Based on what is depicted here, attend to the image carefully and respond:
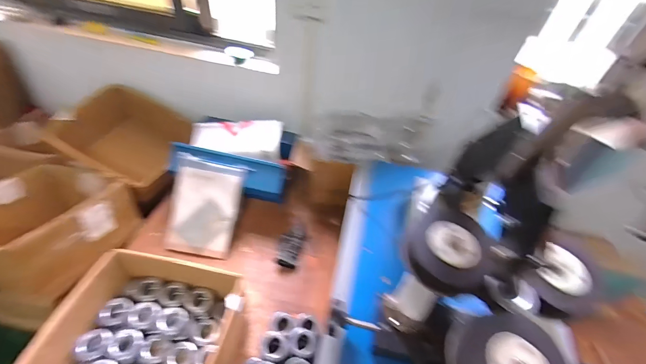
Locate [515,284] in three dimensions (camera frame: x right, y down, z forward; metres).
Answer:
(0.277, 0.147, 0.428)

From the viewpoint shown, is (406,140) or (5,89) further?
(5,89)

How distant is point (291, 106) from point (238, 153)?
0.815 feet

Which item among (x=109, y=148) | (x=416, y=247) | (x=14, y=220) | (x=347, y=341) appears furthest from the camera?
(x=109, y=148)

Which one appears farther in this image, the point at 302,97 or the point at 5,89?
the point at 5,89

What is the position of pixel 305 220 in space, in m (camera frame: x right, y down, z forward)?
(-0.058, 0.122, 0.953)

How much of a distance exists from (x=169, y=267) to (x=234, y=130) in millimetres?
451

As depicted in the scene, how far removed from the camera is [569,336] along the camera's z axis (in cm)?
59.9

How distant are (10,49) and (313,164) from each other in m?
1.234

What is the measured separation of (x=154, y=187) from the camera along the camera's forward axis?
935mm

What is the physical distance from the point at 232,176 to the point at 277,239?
23.8cm

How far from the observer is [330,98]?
962mm

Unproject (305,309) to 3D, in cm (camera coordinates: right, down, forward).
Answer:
(-5.1, 36.0, 84.0)

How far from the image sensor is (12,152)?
106.6cm

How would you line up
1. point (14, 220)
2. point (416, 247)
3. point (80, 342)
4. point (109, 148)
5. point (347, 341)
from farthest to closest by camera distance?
point (109, 148) → point (14, 220) → point (80, 342) → point (347, 341) → point (416, 247)

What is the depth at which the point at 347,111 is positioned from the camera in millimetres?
957

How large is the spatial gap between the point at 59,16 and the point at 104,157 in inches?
19.98

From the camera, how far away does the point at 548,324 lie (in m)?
0.446

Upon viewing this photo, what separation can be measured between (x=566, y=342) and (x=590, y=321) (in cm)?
30.4

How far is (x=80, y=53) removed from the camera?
1.133 metres

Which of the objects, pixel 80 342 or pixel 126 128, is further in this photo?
pixel 126 128

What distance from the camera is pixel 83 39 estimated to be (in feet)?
3.647

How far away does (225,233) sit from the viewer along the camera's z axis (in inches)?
34.78
